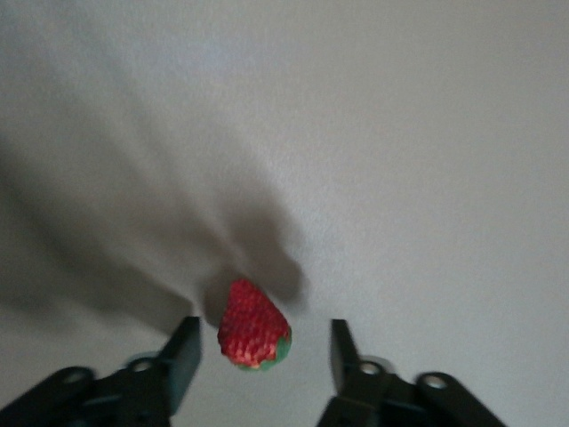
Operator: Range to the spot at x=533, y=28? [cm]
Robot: 16.0cm.
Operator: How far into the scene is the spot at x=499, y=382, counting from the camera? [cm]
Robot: It's 23.9cm away.
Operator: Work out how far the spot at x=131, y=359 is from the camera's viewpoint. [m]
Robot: It's roughly 0.153m from the lens.
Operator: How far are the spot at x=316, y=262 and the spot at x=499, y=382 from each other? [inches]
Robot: Close to 7.1in.
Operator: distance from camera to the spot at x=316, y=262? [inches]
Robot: 6.5in, roughly.
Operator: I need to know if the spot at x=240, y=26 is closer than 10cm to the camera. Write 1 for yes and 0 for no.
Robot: 0
